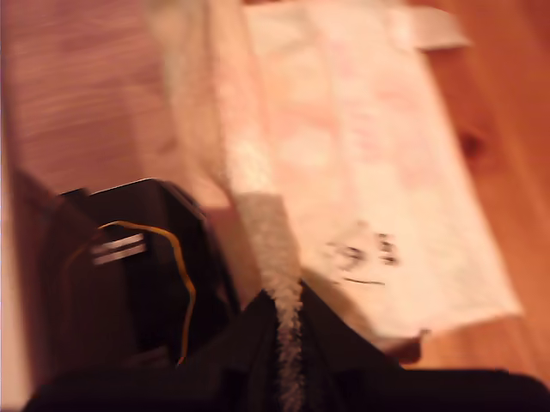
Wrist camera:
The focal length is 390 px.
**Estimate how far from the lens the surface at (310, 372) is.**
Its depth is about 93 millimeters.

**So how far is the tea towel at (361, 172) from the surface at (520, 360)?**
Around 134 millimeters, point to point.

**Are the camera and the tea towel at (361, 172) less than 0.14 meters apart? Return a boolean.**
False

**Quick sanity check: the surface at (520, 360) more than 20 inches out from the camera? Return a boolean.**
False

